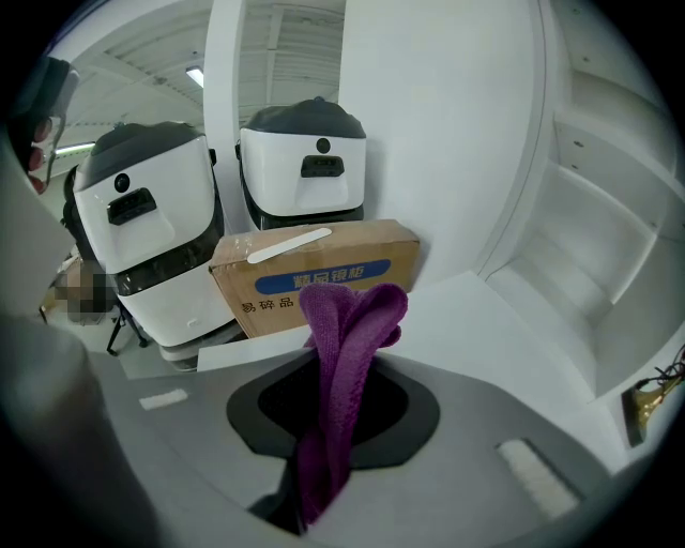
how much farther is the cardboard box at pixel column 320, row 270 compared to the white tabletop at pixel column 471, row 320
Reply in plain English. It's 27.0 centimeters farther away.
Would you say the spot at column 234, row 212 or the purple cloth at pixel column 346, row 352 is farther from the camera? Reply in plain English. The spot at column 234, row 212 is farther.
Estimate depth: the spot at column 215, row 303. Reply in plain English. About 57.6 centimeters from the camera.
Please compare the spot at column 356, row 350 and the spot at column 320, row 187 and say which is nearer to the camera. Reply in plain English. That's the spot at column 356, row 350.
How big is the depth gap between the spot at column 350, row 135 and the spot at column 351, row 400? Reply in plain English. That's about 43.5 centimeters.
is the spot at column 411, row 172 closer than 20 centimeters to the camera
True or false? False
